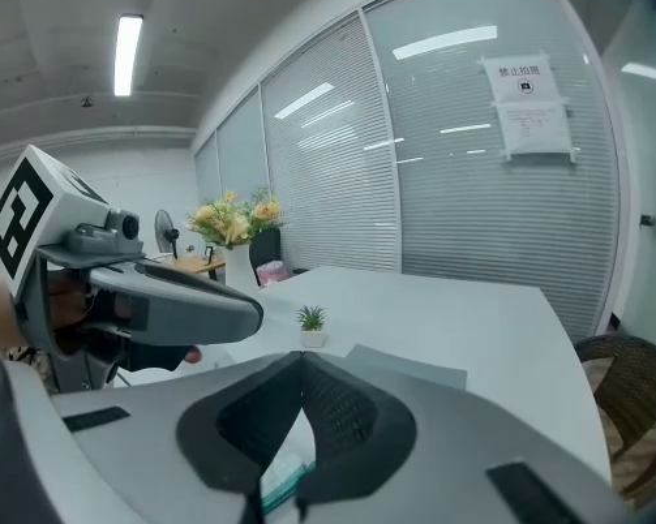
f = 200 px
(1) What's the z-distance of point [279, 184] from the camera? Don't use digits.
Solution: one hundred forty-seven centimetres
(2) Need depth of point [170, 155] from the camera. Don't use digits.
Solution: two hundred thirty-three centimetres
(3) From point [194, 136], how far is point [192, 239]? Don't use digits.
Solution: one hundred sixty-eight centimetres
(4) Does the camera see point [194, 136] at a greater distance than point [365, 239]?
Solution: yes
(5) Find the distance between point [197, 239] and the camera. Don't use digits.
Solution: two hundred eighty-three centimetres
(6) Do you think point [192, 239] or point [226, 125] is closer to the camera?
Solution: point [226, 125]
